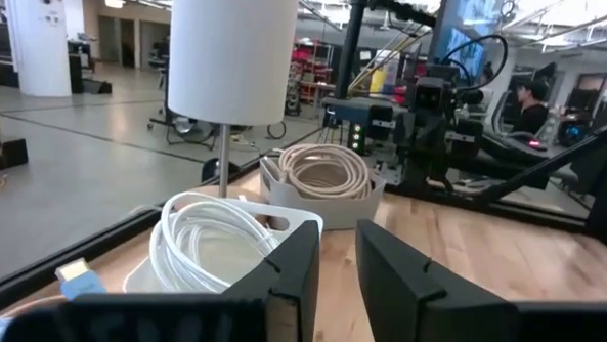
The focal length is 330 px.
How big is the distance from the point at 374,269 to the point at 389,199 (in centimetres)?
46.4

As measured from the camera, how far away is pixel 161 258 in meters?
0.271

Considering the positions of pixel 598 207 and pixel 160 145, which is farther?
pixel 160 145

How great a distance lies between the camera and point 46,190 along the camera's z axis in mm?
2198

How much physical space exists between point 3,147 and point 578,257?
11.373 ft

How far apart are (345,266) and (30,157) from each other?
3169 millimetres

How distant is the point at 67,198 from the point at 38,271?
7.381 feet

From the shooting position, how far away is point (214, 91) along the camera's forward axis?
15.59 inches

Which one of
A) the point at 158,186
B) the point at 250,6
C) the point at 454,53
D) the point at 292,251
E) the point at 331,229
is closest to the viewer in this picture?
the point at 292,251

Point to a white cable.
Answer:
(207, 242)

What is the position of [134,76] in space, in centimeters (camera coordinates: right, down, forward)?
(-264.6, -148.2, 520.0)

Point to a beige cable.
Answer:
[322, 170]

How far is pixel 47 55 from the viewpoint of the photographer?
12.541 feet

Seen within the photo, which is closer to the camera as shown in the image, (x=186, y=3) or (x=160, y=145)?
(x=186, y=3)

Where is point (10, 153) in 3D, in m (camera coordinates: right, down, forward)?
(-2.296, -0.140, 2.597)

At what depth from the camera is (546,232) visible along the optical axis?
0.484 metres

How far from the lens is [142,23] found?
4769mm

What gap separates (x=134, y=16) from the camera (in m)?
4.739

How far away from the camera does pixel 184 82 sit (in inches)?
15.77
